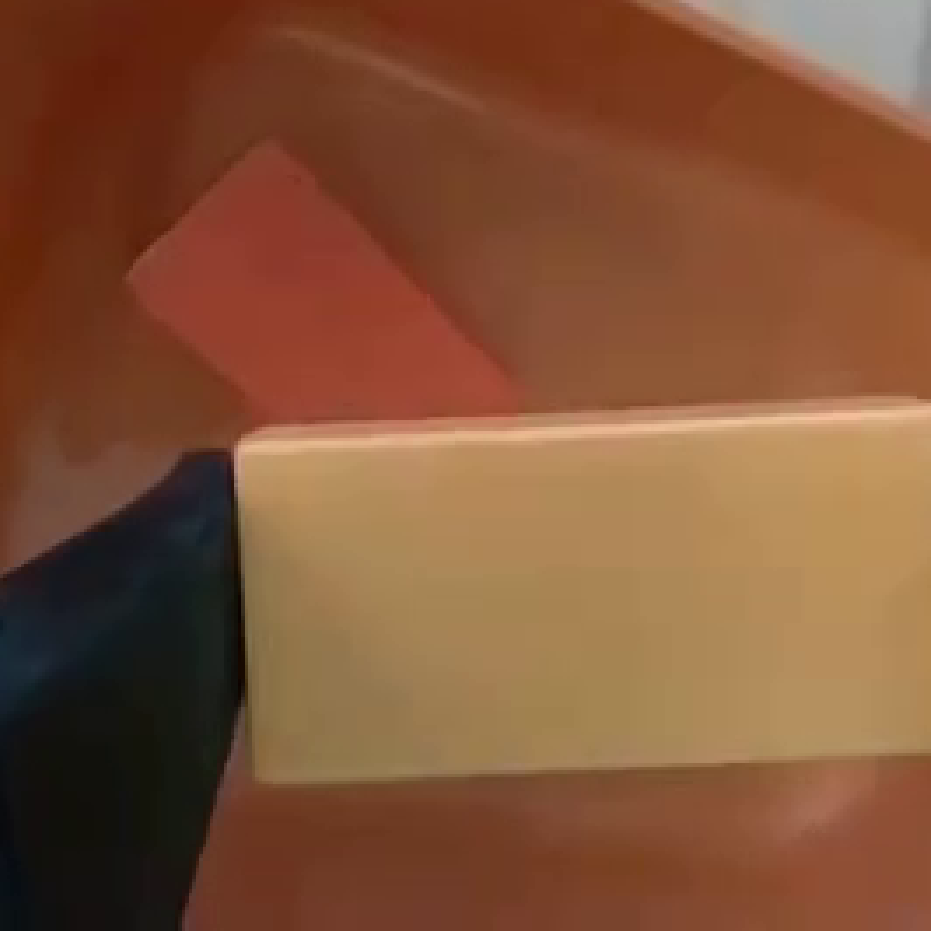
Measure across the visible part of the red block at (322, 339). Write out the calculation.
True span ≈ 3.1 cm
Edge pixels: (252, 410), (398, 264)
Apparent span = √((398 − 252)² + (410 − 264)²) = 206 px
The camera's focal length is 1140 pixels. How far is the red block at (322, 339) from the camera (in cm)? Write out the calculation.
Depth = focal length × true span / apparent span = 1140 × 3.1 / 206 = 17.2 cm
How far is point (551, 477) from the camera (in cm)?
9.3
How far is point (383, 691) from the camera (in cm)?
9.4
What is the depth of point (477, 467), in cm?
9.4
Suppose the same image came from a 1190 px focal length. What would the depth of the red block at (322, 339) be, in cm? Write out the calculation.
Depth = focal length × true span / apparent span = 1190 × 3.1 / 206 = 17.9 cm
